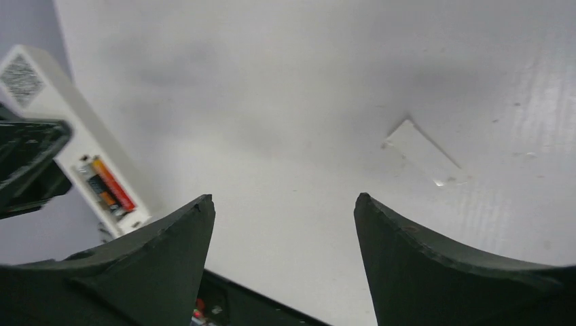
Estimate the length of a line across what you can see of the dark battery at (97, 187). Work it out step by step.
Actual size ~ 4.4 cm
Edges: (81, 166), (121, 217)
Size in pixels = sqrt((121 - 81)**2 + (217 - 166)**2) = 65 px
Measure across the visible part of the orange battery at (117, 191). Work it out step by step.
Actual size ~ 4.3 cm
Edges: (93, 159), (132, 210)
Size in pixels = sqrt((132 - 93)**2 + (210 - 159)**2) = 64 px
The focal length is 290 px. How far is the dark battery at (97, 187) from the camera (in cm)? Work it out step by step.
Distance from the camera = focal length * actual size / size in pixels = 290 * 4.4 / 65 = 19.6 cm
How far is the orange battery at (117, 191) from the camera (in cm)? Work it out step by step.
Distance from the camera = focal length * actual size / size in pixels = 290 * 4.3 / 64 = 19.5 cm
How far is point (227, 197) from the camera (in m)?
0.408
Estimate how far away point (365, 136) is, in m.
0.273
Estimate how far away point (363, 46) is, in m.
0.250
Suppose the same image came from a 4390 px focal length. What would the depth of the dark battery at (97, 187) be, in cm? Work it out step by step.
Distance from the camera = focal length * actual size / size in pixels = 4390 * 4.4 / 65 = 297.2 cm
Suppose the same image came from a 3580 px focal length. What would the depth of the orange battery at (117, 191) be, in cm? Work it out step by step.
Distance from the camera = focal length * actual size / size in pixels = 3580 * 4.3 / 64 = 240.5 cm
